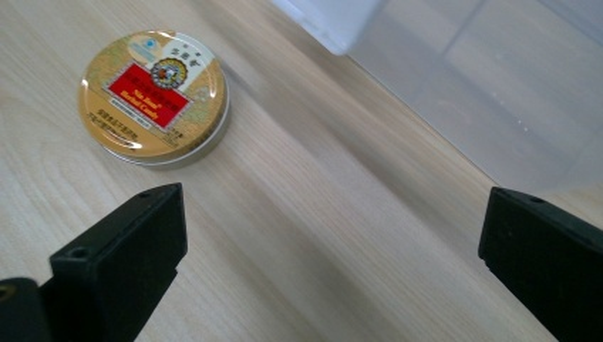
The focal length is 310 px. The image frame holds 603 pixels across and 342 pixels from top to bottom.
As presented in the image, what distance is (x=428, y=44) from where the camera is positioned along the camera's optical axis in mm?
193

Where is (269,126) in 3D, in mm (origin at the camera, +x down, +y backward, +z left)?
(-25, -172, 18)

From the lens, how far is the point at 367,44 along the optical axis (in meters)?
0.190

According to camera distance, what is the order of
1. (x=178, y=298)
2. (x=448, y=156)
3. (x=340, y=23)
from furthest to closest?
(x=448, y=156) → (x=178, y=298) → (x=340, y=23)

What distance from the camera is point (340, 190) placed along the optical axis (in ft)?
0.540

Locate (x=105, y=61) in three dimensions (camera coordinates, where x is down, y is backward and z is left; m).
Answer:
(-0.054, -0.153, 0.097)

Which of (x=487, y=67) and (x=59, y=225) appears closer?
(x=59, y=225)

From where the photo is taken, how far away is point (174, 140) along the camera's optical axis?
0.144 metres

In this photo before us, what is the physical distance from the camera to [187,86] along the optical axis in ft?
0.498

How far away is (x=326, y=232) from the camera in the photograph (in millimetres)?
158

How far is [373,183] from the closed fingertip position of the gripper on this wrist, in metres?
0.062

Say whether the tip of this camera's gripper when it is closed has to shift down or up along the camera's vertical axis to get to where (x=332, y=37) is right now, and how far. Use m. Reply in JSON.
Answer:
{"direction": "up", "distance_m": 0.061}

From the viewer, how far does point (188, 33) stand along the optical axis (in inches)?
7.33

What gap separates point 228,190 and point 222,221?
1.6 cm

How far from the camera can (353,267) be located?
154mm

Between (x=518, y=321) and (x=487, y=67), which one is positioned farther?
(x=487, y=67)

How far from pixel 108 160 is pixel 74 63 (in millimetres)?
65

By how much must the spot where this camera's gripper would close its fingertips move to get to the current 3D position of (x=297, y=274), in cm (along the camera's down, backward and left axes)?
(4.4, -3.9, 1.0)

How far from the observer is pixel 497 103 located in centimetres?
18.3

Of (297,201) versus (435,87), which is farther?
(435,87)

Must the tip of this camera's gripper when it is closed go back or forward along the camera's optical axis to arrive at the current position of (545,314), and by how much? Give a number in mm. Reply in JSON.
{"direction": "back", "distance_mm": 44}

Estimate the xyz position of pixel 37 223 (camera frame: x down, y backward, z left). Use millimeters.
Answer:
(26, -151, 130)

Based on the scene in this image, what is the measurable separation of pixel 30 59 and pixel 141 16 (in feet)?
0.216

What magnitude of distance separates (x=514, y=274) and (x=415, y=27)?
168mm

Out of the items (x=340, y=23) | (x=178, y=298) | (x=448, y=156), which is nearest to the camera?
(x=340, y=23)

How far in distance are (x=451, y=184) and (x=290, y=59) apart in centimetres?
11.7
